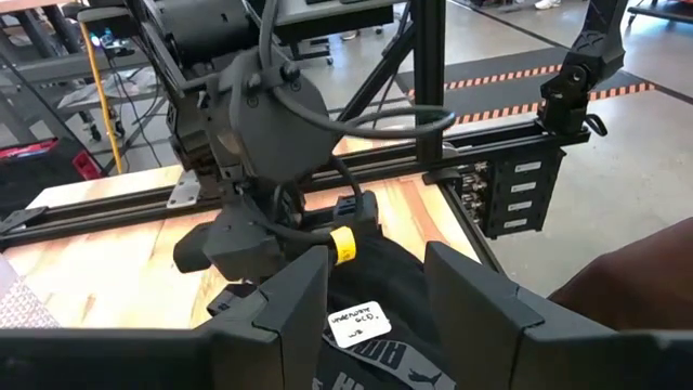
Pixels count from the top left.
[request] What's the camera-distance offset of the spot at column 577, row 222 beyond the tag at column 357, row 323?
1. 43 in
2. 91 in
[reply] 1. 43 in
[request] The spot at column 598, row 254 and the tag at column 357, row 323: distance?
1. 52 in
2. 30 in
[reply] 1. 52 in
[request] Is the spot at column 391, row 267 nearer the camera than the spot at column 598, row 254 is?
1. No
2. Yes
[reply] 2. Yes
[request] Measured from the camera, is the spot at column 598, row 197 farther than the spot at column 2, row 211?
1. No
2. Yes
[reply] 1. No
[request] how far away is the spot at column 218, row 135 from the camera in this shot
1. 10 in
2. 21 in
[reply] 1. 10 in
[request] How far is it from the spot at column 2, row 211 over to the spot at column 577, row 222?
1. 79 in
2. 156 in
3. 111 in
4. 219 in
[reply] 3. 111 in
